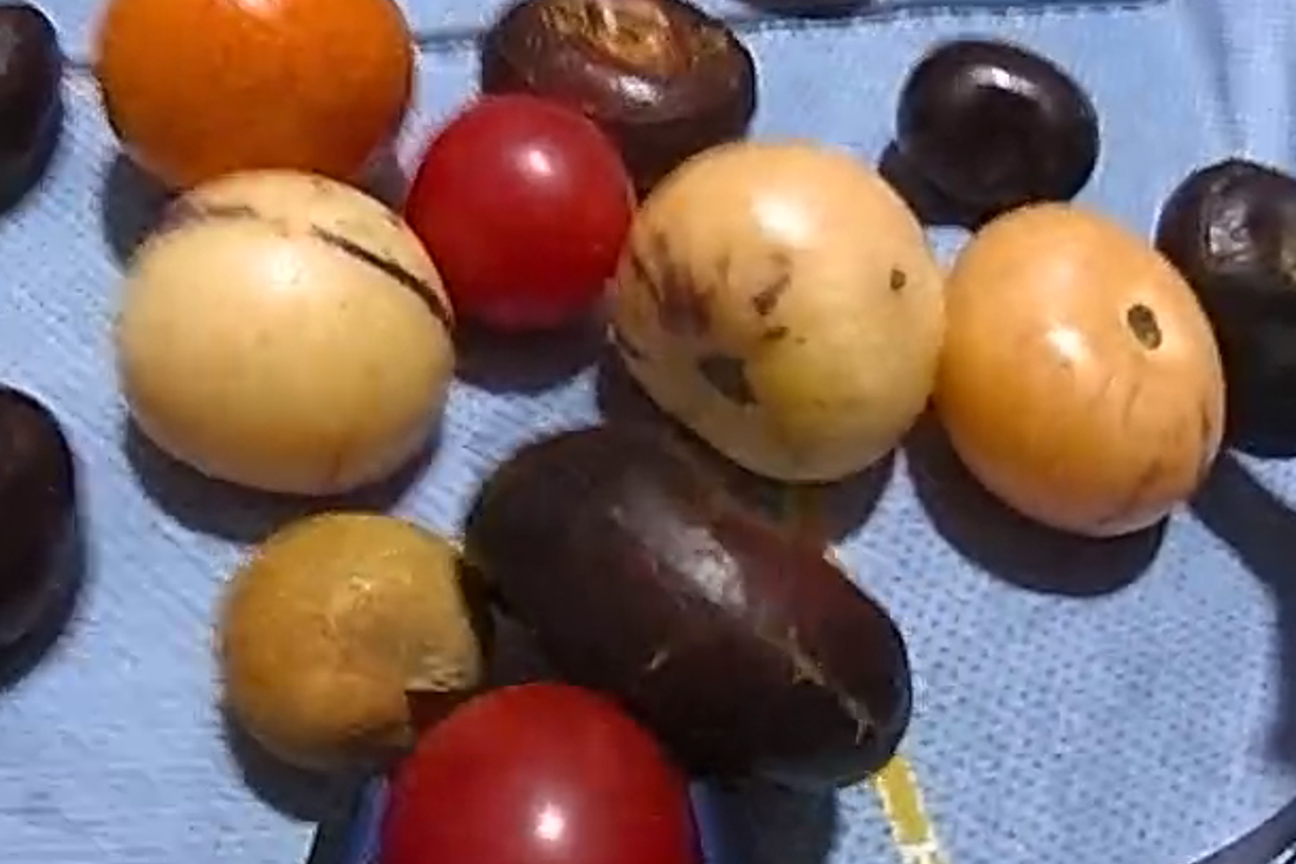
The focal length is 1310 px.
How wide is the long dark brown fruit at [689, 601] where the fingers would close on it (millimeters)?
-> 21 mm
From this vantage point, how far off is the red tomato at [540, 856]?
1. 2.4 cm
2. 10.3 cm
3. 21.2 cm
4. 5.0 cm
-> 2
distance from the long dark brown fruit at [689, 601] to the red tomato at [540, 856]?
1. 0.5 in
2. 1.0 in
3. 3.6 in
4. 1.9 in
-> 2
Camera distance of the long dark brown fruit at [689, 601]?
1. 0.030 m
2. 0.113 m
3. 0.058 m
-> 2
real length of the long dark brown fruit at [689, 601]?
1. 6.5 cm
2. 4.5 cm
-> 2
